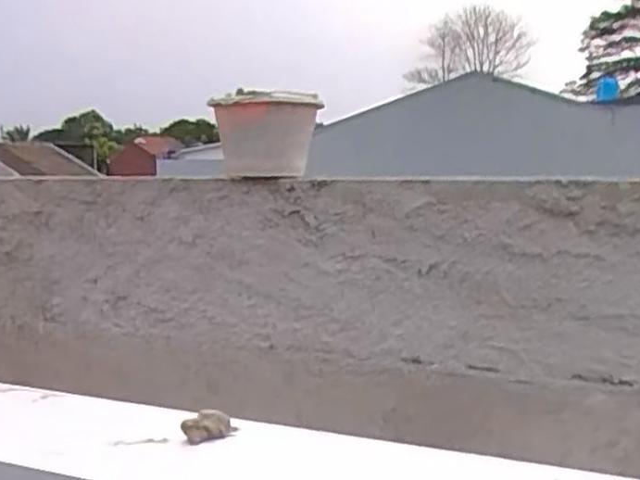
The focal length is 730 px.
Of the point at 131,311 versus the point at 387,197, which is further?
the point at 131,311

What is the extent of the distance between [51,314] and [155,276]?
12.68 inches

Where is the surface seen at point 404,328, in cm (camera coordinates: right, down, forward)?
(16.6, 17.5, 145.7)

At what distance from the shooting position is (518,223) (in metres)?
1.319

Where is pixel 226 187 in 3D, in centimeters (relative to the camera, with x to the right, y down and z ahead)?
(-19.9, -11.2, 155.3)

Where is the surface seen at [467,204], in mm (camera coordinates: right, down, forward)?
(270, -66, 1361)

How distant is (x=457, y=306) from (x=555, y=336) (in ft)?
0.598

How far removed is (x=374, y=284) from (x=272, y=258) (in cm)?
22.7

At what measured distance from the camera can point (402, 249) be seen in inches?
56.17

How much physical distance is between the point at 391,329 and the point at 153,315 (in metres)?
0.558

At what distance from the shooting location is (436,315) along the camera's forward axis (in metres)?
1.431

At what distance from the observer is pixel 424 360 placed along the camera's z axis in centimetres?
145.9

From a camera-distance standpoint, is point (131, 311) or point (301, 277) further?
point (131, 311)

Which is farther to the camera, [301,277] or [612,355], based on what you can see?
[301,277]

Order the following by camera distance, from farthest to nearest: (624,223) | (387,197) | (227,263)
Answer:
(227,263) > (387,197) > (624,223)

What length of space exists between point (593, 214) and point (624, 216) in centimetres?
4.9

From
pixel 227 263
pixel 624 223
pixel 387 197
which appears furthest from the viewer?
pixel 227 263

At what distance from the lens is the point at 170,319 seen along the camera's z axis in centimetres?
164.2

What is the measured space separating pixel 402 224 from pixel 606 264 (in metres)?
0.366

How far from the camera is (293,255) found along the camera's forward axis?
1.512 meters

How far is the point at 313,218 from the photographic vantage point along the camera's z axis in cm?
149.7

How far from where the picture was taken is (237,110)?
1.374 m

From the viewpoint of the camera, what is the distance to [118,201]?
1658 mm
